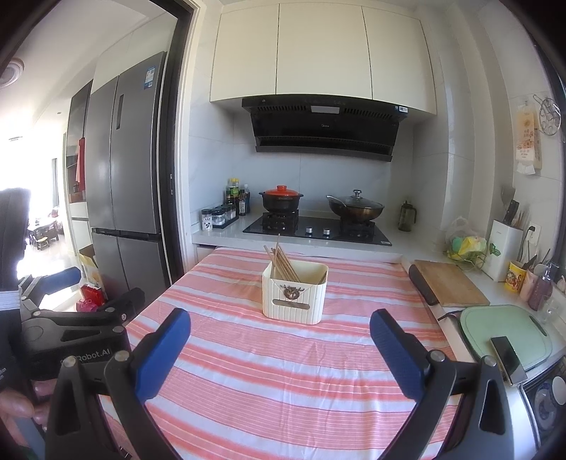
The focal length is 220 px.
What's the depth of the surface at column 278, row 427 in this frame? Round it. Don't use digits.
Twenty-seven centimetres.
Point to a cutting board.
column 449, row 283
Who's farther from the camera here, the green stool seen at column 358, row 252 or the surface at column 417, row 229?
No green stool visible.
